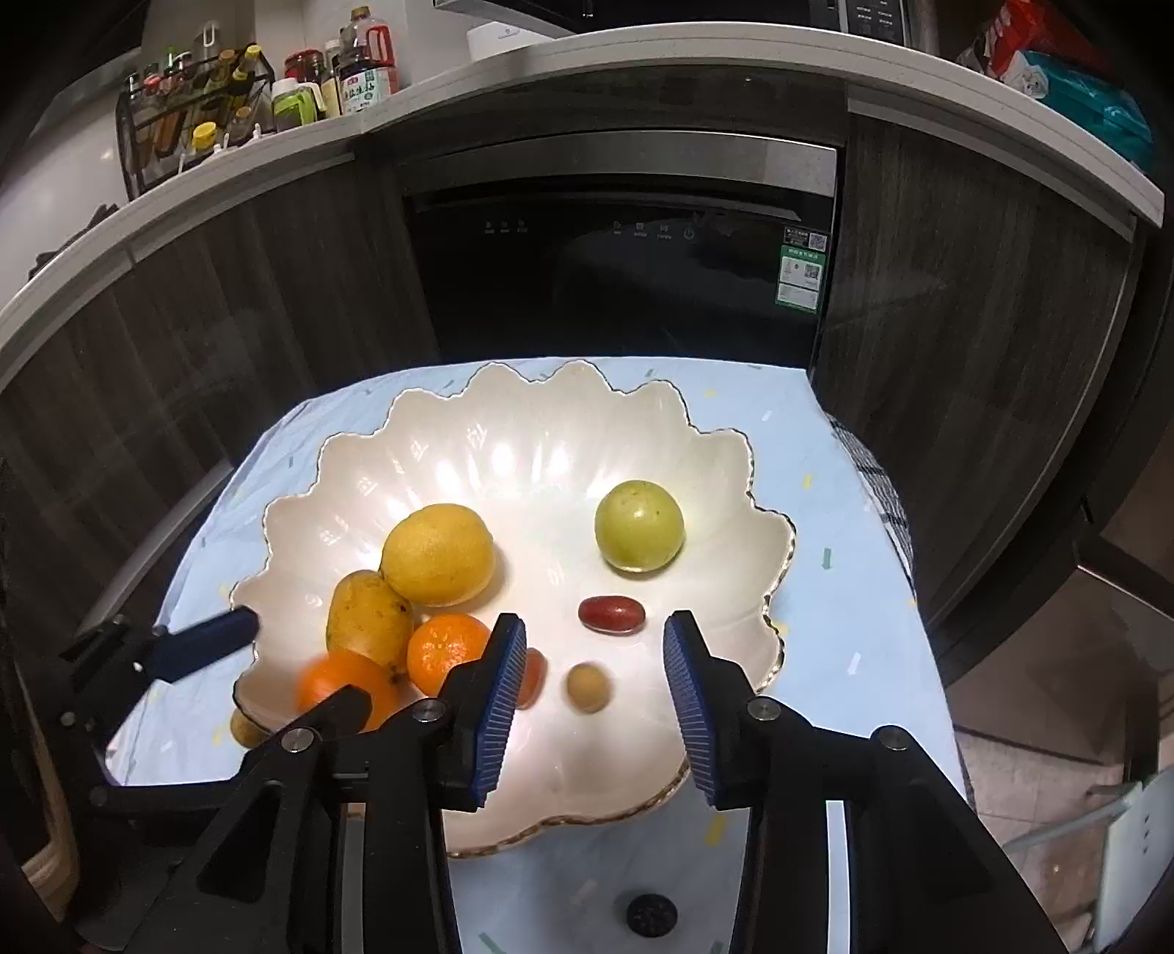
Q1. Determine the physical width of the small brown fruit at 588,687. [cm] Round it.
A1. 2

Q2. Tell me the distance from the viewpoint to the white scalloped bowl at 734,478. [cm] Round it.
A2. 22

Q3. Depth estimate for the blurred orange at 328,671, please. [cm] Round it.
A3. 15

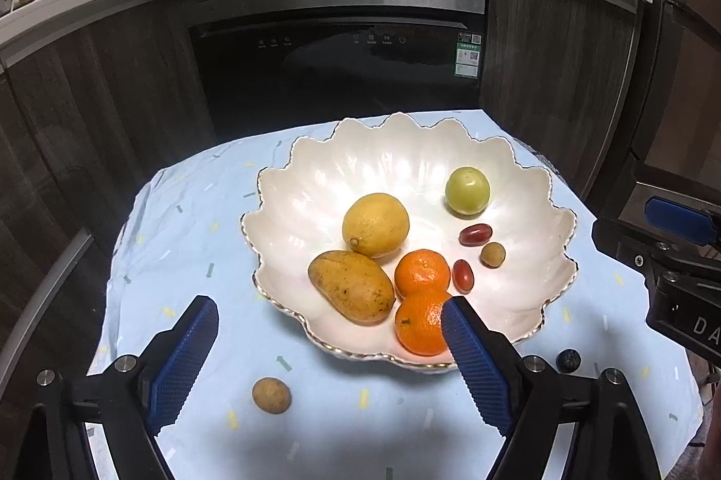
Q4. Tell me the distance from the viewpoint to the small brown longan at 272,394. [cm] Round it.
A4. 19

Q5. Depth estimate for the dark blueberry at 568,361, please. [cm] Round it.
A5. 18

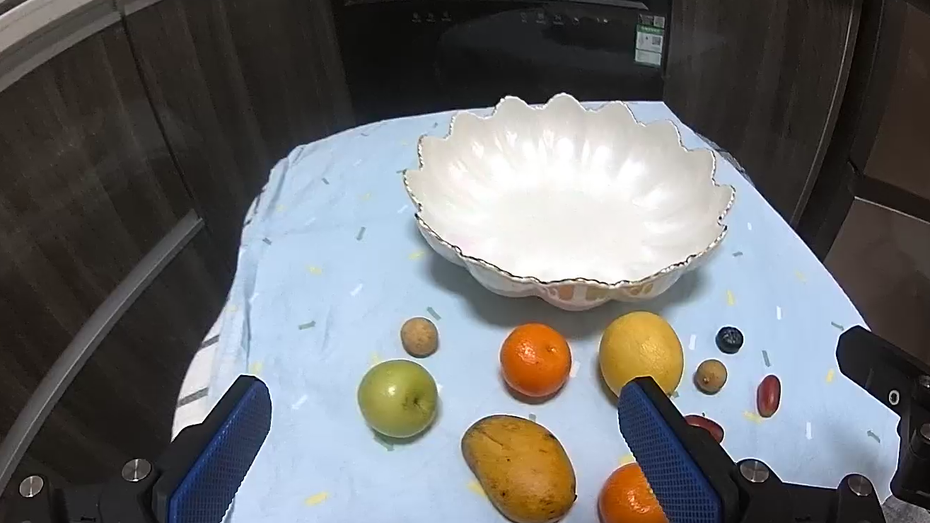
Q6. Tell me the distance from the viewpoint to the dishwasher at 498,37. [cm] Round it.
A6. 64

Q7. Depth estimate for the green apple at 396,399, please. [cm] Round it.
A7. 24

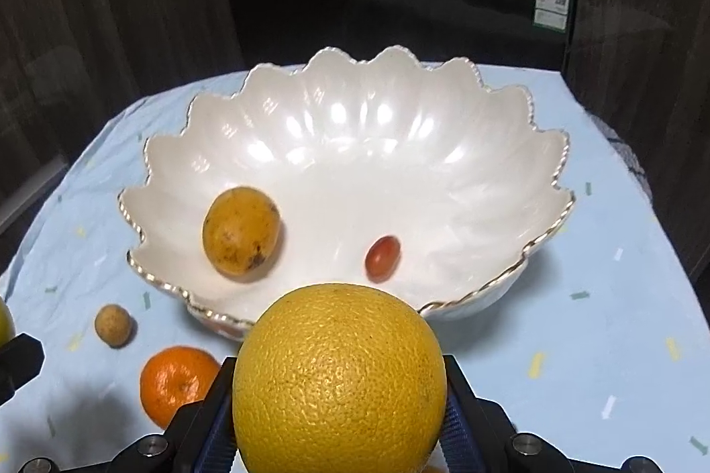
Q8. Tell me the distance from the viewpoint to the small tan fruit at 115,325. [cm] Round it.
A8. 23

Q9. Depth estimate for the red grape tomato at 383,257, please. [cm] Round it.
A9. 24

